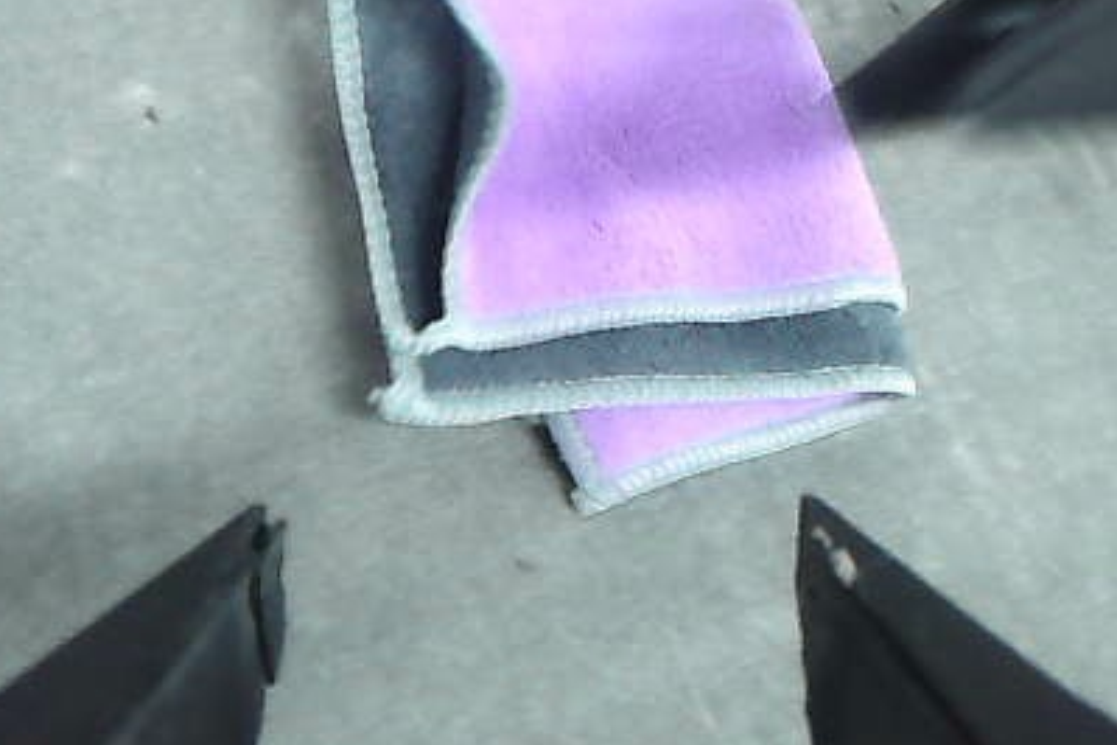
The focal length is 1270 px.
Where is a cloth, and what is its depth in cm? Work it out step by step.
Position in the image: (625, 228)
Edge pixels: (358, 192), (847, 132)
Apparent size = √((847 - 358)² + (192 - 132)²) = 493 px
Physical size ≈ 11.4 cm
Distance = focal length × physical size / apparent size = 1270 × 11.4 / 493 = 29.4 cm
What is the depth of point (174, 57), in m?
0.280
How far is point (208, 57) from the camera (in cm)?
28.3
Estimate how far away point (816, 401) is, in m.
0.295
